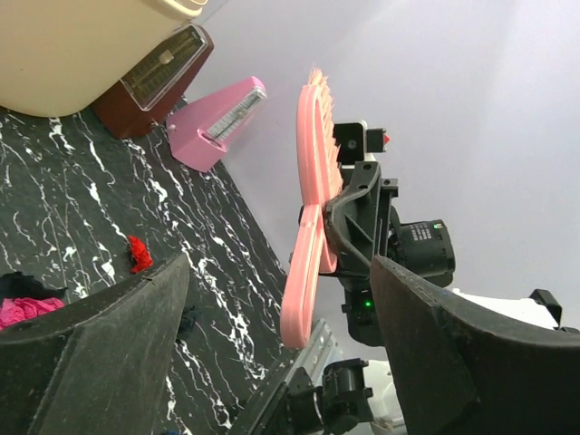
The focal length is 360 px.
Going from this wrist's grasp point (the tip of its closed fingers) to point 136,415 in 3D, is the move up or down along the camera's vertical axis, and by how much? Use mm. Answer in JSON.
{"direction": "down", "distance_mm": 36}

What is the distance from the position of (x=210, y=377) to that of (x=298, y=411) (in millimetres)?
169

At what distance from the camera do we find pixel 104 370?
0.261 ft

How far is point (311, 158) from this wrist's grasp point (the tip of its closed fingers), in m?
0.068

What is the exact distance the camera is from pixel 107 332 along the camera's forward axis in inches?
3.17

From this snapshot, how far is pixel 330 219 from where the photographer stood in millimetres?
211

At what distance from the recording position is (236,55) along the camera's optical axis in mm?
806

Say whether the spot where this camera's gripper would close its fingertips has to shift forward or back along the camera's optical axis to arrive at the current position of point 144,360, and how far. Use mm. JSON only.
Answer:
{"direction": "back", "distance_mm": 47}

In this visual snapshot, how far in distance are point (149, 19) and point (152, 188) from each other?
0.863ft

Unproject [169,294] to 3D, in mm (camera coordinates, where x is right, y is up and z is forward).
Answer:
(-40, -26, 124)

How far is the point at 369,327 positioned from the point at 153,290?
31.6 centimetres

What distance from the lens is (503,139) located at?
665mm

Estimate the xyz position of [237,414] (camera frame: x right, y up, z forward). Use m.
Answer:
(-0.063, -0.267, 0.485)

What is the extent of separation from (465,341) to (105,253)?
44.3 cm

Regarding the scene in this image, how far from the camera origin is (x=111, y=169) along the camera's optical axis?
51.2cm

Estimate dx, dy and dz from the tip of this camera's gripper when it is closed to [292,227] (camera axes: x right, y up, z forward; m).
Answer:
(0.022, 0.003, 0.674)

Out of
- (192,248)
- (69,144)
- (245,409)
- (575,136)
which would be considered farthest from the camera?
(575,136)

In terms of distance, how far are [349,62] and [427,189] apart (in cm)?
30.7

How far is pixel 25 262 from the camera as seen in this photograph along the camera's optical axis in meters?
0.348

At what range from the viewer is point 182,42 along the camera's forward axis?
1.667ft

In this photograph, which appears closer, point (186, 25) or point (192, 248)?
point (186, 25)

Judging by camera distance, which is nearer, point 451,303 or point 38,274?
point 451,303

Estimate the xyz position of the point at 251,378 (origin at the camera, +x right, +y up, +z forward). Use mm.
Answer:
(-49, -243, 545)

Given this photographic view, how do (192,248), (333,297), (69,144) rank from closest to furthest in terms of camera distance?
1. (69,144)
2. (192,248)
3. (333,297)

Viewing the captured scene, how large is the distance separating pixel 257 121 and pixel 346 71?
0.222 m

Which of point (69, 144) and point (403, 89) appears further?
point (403, 89)

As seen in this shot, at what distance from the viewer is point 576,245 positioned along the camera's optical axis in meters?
0.656
